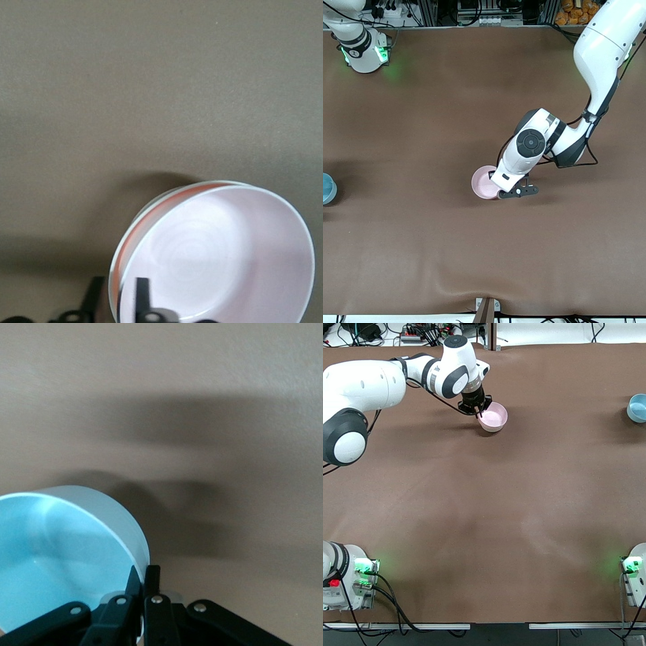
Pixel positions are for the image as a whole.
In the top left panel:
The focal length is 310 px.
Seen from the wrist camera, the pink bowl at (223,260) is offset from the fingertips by 6 centimeters to the right.
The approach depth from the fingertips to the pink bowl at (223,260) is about 3 centimeters.
